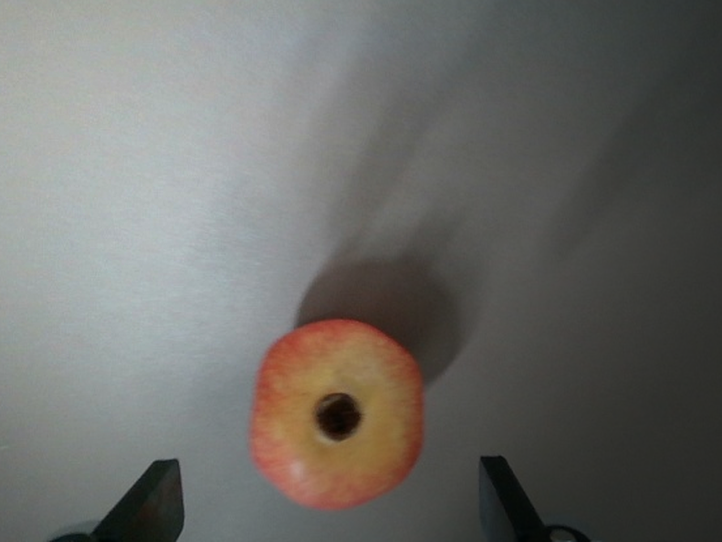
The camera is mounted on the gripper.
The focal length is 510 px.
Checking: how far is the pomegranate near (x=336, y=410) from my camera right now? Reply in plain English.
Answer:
0.190 m, roughly.
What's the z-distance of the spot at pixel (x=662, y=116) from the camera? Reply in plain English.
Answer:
Roughly 0.192 m from the viewpoint.
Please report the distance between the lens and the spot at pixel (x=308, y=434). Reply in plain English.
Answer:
It's roughly 0.184 m from the lens.
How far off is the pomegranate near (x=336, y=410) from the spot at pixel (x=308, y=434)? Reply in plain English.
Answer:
Approximately 0.013 m.
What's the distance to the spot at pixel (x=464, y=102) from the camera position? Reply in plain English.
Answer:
Close to 0.194 m.
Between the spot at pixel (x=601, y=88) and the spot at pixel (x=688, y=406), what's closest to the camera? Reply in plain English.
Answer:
Looks like the spot at pixel (x=601, y=88).
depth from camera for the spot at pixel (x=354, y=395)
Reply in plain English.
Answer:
Estimated at 0.185 m.
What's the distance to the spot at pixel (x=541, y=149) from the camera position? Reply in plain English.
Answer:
That's 0.199 m.
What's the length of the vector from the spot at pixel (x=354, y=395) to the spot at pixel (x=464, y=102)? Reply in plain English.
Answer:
~0.118 m
